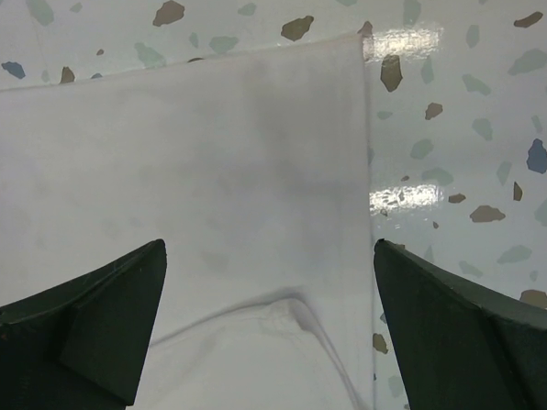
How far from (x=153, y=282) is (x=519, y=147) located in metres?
0.22

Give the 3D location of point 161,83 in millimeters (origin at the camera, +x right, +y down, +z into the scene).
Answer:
(-70, -76, 226)

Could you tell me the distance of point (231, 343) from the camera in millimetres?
281

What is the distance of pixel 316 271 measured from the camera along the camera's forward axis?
0.835 ft

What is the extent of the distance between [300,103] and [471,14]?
0.10 metres

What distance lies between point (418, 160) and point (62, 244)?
0.26 metres

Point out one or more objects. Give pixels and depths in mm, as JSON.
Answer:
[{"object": "large plain white cloth t-shirt", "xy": [201, 164], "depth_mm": 239}]

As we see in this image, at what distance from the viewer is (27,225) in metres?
0.27

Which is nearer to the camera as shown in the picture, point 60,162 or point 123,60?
point 123,60

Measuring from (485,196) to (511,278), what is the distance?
2.47 inches

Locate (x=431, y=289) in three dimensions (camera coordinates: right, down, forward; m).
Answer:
(0.042, 0.022, 0.096)

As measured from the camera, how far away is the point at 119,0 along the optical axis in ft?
0.70

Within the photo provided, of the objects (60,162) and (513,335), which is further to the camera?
(60,162)

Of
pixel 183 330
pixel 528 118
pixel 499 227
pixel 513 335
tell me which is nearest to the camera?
pixel 513 335

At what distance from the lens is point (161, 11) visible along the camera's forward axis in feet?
0.70

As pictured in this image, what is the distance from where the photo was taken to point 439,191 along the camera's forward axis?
0.749 ft

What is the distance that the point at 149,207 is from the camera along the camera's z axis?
0.831ft

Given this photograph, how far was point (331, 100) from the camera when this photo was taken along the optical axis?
0.22m
